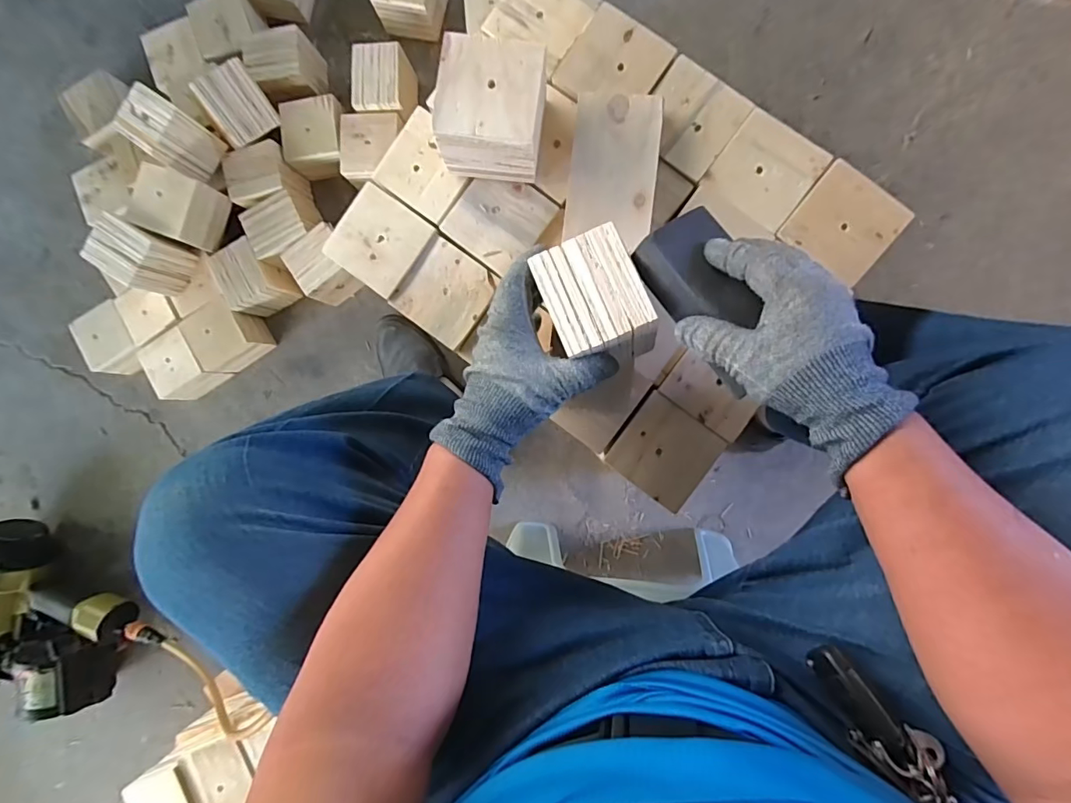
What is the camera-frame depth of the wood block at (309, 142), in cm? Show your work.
Opposite edges: (312, 96), (312, 181)
Actual size across the line of sight ≈ 13.9 cm
Size in pixels = 181 - 96 = 85 px
Focal length ≈ 490 px
Depth = focal length · actual size / size in pixels = 490 · 13.9 / 85 = 80.1 cm
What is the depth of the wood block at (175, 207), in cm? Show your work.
Opposite edges: (132, 185), (225, 228)
Actual size across the line of sight ≈ 15.9 cm
Size in pixels = √((225 - 132)² + (228 - 185)²) = 102 px
Depth = focal length · actual size / size in pixels = 490 · 15.9 / 102 = 76.4 cm
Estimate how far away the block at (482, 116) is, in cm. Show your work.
Opposite edges: (490, 38), (490, 179)
Actual size across the line of sight ≈ 13.3 cm
Size in pixels = 179 - 38 = 141 px
Depth = focal length · actual size / size in pixels = 490 · 13.3 / 141 = 46.2 cm
